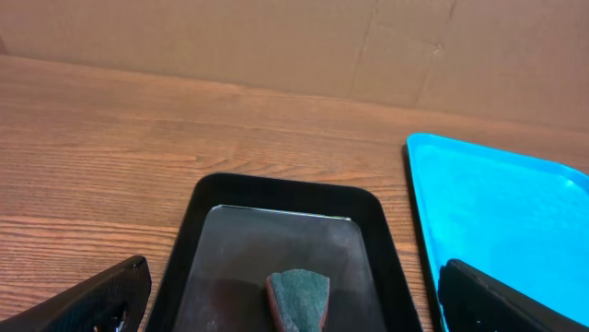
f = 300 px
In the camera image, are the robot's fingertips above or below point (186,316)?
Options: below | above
above
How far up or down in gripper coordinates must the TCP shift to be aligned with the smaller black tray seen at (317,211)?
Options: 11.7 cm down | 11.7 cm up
11.7 cm down
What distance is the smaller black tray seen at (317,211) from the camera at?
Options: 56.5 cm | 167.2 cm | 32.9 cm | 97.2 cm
32.9 cm
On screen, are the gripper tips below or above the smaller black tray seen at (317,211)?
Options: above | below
below
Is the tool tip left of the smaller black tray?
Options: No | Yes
Yes
